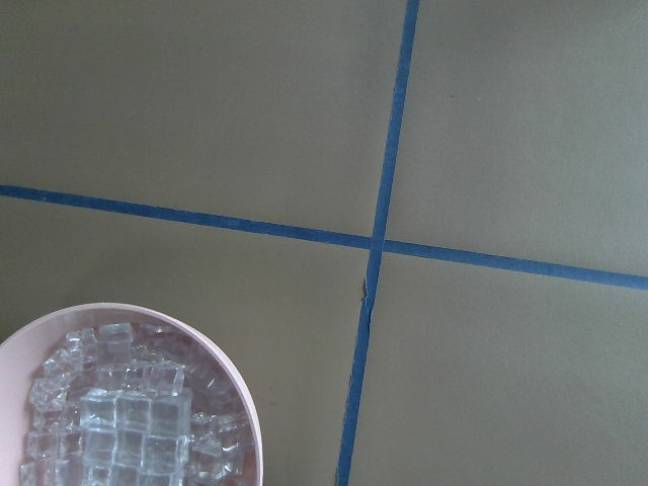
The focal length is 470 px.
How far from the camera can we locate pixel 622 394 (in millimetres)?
364

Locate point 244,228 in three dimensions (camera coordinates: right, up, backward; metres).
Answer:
(-0.068, 0.011, -0.394)

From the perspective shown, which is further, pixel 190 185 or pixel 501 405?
pixel 190 185

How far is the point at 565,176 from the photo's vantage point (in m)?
0.382

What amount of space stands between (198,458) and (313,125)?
0.272m

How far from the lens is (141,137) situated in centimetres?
40.8

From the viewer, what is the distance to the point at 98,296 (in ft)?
1.302

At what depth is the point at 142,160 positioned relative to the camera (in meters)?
0.406

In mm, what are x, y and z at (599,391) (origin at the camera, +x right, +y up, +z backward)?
(215, -117, -366)

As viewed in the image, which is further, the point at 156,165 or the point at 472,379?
the point at 156,165

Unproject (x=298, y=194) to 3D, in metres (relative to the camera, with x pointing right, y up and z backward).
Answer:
(-0.023, 0.039, -0.394)

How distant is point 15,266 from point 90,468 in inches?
7.40

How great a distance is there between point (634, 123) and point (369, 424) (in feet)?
1.074

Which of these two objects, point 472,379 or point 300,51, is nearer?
point 472,379

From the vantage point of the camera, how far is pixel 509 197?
38.3cm

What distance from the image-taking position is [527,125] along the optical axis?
15.26 inches

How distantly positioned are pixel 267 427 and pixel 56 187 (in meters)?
0.275

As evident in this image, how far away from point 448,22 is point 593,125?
14.8 centimetres

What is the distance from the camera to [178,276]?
15.51 inches

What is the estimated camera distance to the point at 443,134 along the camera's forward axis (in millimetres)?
391

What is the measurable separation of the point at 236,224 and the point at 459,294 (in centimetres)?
19.3
